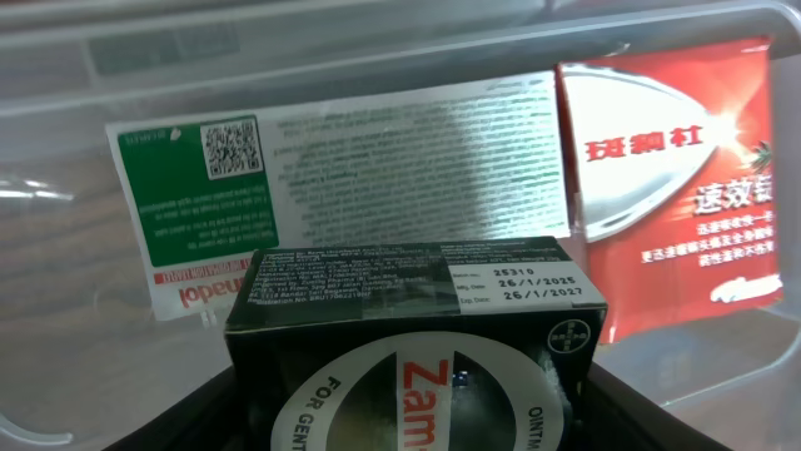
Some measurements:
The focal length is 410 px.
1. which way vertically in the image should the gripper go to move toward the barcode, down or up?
Up.
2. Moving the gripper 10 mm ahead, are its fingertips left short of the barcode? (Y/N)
Y.
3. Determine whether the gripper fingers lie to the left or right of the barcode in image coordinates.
Right.
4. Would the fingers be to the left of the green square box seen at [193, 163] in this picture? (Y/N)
N.
